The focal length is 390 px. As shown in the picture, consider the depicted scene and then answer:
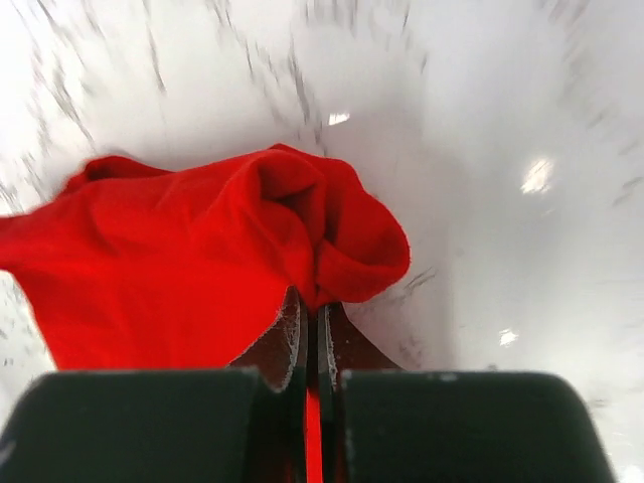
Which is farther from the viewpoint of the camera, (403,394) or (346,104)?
(346,104)

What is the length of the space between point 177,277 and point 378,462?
0.634 ft

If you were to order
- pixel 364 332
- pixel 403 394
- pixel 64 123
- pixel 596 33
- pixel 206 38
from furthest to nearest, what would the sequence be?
1. pixel 64 123
2. pixel 364 332
3. pixel 206 38
4. pixel 596 33
5. pixel 403 394

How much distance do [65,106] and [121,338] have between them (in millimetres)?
141

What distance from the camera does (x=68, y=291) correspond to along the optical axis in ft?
0.793

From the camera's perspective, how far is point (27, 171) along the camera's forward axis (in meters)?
0.257

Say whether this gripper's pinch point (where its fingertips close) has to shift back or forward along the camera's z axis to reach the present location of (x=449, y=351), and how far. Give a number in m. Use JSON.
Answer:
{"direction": "forward", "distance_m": 0.038}

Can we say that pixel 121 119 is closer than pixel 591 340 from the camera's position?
No

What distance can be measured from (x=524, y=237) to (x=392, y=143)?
6.4cm

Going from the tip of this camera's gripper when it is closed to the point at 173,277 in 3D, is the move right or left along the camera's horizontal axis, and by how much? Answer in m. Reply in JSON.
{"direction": "left", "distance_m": 0.075}

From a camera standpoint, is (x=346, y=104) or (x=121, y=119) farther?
(x=121, y=119)

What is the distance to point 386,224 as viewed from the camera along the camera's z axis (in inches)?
5.82

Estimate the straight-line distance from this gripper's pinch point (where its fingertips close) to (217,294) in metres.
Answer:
0.072

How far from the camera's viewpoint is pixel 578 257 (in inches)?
5.87

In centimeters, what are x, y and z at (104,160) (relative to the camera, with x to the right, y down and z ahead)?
(-12.2, -4.6, 22.0)

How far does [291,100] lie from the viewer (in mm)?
169

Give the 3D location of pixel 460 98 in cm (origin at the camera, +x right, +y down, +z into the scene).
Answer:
(5.2, -5.3, 14.4)

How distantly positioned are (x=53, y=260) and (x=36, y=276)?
0.085 ft

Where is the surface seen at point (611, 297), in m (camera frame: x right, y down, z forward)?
(0.112, 0.021, 0.150)

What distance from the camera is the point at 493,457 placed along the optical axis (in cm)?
2.9

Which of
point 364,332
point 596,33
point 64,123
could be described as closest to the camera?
point 596,33

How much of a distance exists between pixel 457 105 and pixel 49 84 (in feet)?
0.722

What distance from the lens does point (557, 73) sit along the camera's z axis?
5.12 inches

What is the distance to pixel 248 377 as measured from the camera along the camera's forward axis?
0.035 m

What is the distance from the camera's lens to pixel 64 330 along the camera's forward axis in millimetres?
256

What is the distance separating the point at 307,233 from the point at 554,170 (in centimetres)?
9.2

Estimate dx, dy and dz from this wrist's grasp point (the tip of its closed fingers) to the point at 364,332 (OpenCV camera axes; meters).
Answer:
(0.025, 0.025, 0.053)
